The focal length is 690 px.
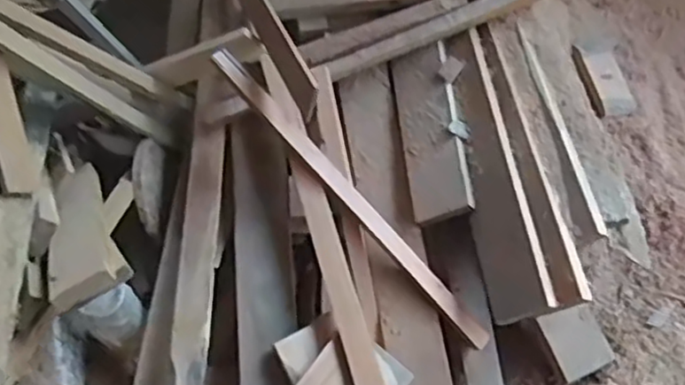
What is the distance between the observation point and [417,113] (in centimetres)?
136.6

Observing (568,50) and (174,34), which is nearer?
(568,50)

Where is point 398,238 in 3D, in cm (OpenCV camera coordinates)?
(10.5, 8.7, 128.7)

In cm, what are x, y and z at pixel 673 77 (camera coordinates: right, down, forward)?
(73.7, -25.6, 151.9)

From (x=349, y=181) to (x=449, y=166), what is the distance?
19.4 centimetres

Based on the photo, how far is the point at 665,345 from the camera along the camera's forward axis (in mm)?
1275

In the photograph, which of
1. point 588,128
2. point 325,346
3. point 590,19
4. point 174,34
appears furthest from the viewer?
point 174,34

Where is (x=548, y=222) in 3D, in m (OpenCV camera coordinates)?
(0.365, 0.054, 1.212)

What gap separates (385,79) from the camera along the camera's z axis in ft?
4.74

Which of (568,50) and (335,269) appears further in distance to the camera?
(568,50)

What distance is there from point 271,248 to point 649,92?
881 millimetres

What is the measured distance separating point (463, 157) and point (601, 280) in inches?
14.67

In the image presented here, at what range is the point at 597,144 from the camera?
1323 mm

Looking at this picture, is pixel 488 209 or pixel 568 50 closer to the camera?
pixel 488 209

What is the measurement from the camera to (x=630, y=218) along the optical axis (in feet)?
4.11

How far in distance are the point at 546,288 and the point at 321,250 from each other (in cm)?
40.5

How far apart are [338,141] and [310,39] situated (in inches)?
10.77

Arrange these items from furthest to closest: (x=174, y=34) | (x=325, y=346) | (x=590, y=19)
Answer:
(x=174, y=34)
(x=590, y=19)
(x=325, y=346)

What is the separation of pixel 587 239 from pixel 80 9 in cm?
105.9

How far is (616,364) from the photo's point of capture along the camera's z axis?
4.110 ft

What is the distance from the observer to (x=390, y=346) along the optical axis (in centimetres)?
125.5

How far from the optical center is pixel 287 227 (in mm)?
1413

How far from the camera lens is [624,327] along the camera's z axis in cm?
129.4
